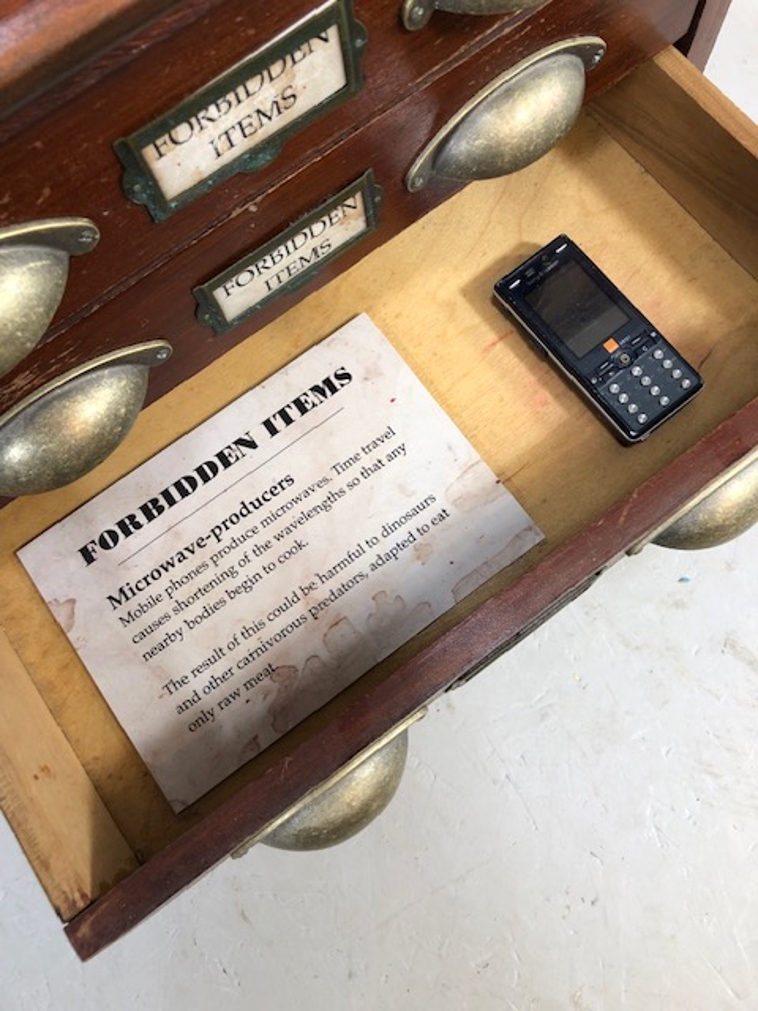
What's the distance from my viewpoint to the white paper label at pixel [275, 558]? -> 73.7 cm
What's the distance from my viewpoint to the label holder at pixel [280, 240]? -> 66.6 cm
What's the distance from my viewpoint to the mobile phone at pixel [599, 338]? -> 75.0 cm
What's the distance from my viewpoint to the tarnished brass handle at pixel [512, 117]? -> 67.1 cm
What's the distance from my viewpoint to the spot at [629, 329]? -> 75.0 cm
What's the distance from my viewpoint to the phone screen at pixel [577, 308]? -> 75.5 cm
